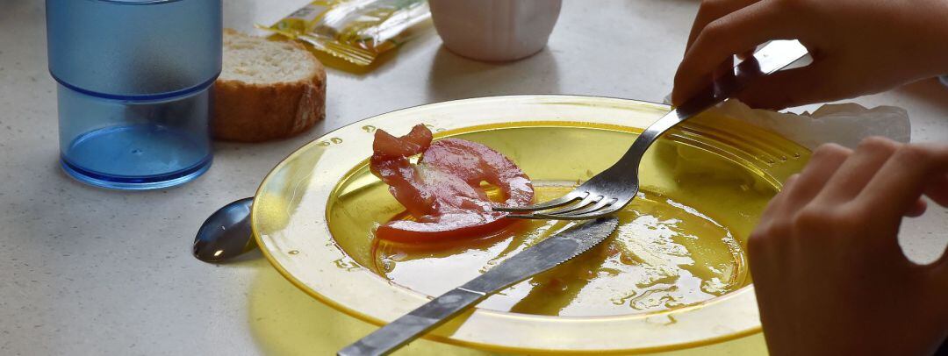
Query: Need depth of the white paper napkin from the camera. [mm] Just the number.
Result: 716
Query: whats closer to the camera the slice of bread or point <241, 305>
Result: point <241, 305>
Query: What depth would a depth sensor at the camera report for the metal spoon (mm)? Just the number.
Result: 679
Query: The metal fork — depth (mm)? Just the number.
Result: 693
Query: What's the distance to the food scrap on plate from the camera position (mm)? Just the number.
Result: 669
Query: What's the depth to point <457, 81> (mm)? Just the number.
Result: 871
Query: Can you tell how far point <543, 296> is from the camera (mm)? Just the number.
Result: 611
